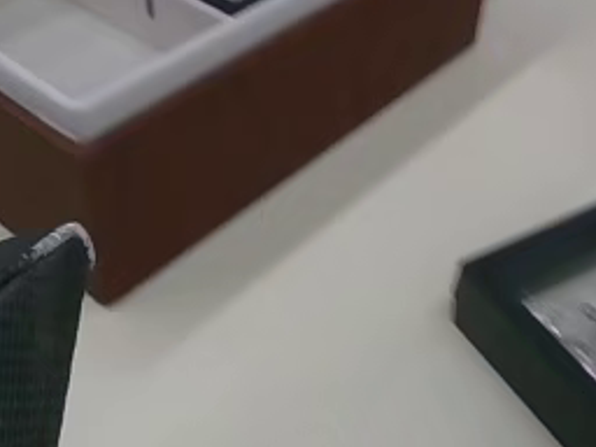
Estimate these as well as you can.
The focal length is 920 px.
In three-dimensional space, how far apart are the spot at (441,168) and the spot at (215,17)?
8.4 cm.
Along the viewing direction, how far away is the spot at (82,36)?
31.1 cm.
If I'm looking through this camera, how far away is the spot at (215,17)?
27.8 cm.
